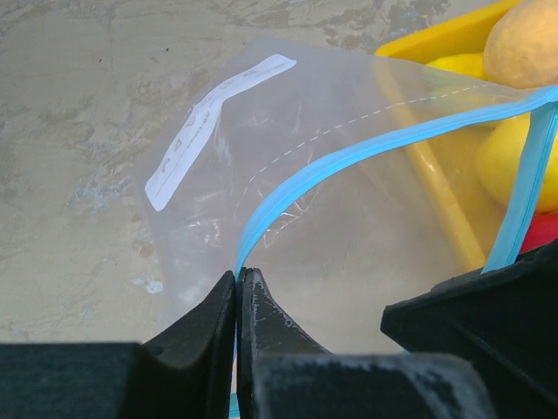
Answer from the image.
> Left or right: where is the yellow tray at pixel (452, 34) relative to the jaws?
Right
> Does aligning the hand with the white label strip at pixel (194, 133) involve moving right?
No
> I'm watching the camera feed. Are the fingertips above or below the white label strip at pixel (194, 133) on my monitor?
Below
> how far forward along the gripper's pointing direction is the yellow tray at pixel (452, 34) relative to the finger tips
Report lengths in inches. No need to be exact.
9 inches
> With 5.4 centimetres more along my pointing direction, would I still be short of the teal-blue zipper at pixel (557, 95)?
No
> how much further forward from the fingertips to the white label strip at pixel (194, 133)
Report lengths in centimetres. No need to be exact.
24 centimetres
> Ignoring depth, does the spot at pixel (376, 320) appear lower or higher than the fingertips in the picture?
Lower
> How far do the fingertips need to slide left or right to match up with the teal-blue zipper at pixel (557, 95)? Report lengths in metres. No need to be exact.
Right by 0.12 metres
